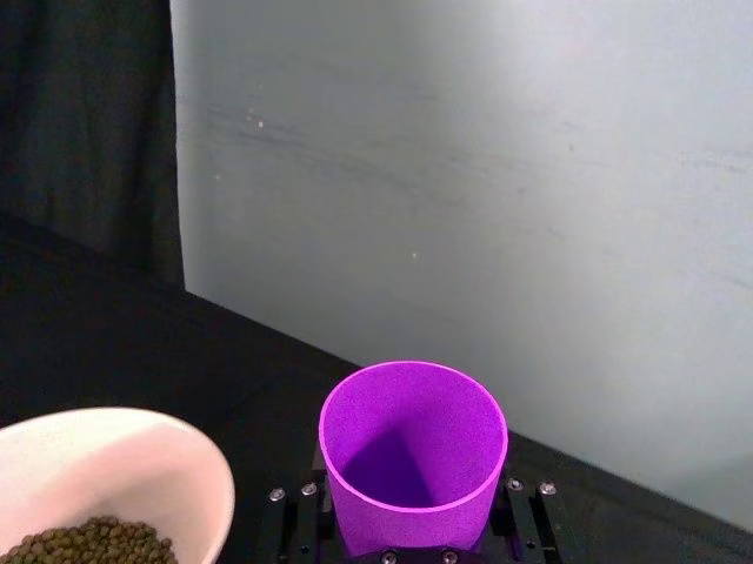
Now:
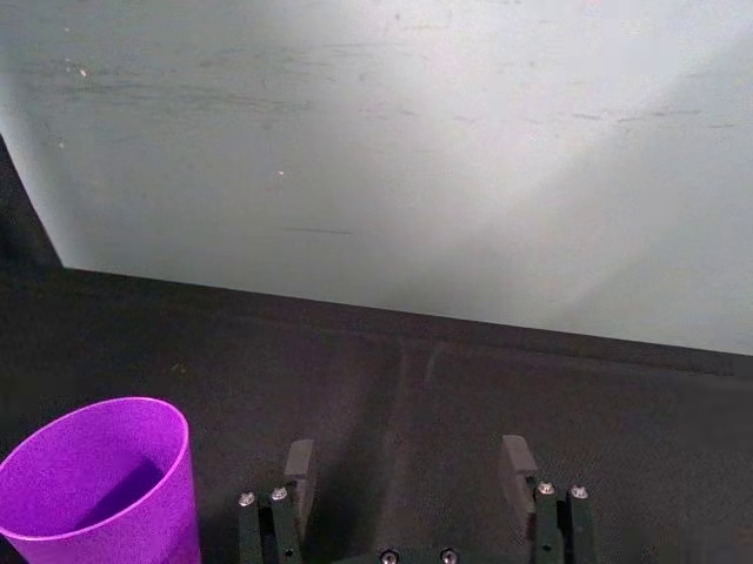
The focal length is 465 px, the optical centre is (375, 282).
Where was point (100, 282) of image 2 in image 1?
[257, 332]
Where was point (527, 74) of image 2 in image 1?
[687, 229]
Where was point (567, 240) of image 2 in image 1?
[687, 392]
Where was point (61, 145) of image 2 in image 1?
[218, 177]
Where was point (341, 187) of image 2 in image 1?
[469, 282]
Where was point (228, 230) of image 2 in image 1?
[345, 291]
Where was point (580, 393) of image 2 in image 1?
out of view
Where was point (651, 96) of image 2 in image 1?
out of view
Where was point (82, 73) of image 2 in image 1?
[260, 124]
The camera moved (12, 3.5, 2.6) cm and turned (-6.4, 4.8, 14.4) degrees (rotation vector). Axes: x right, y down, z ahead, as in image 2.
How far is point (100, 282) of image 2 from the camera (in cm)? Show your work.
In image 1: (257, 332)
Lens distortion: small
With the camera's turn undone = (257, 332) rotated by (6.4, -4.8, -14.4) degrees = (226, 314)
Parallax in x = 226 - 100 = 126 px
Pixels from centre = 226 - 375 = -149 px
Depth = (focal length × move right - pixels from centre × move ahead) / parallax = (465 × 12 - (-149) × 2.6) / 126 = (5580 - (-387.4)) / 126 = 5967.4 / 126 = 47.4 cm
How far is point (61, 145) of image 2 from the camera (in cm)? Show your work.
In image 1: (218, 177)
Lens distortion: small
With the camera's turn undone = (218, 177) rotated by (6.4, -4.8, -14.4) degrees = (139, 167)
Parallax in x = 139 - 61 = 78 px
Pixels from centre = 139 - 375 = -236 px
Depth = (focal length × move right - pixels from centre × move ahead) / parallax = (465 × 12 - (-236) × 2.6) / 78 = (5580 - (-613.6)) / 78 = 6193.6 / 78 = 79.4 cm
